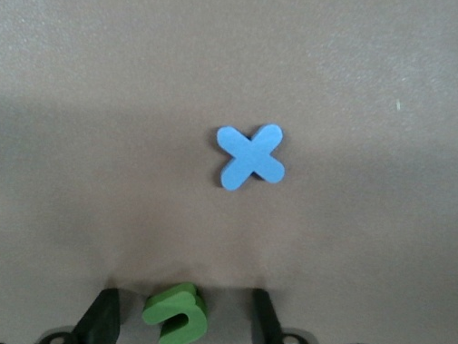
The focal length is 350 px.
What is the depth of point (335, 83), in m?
0.132
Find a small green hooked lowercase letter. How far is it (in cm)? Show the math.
Location: (179, 308)
Endpoints: (164, 292), (189, 342)
Span in pixels = √((189 - 164)² + (342 - 292)²) = 56 px
Actual span ≈ 2.4 cm
Distance = focal length · actual span / span in pixels = 350 · 2.4 / 56 = 15.0 cm
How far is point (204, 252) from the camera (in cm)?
14.7
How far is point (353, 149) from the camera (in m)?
0.138
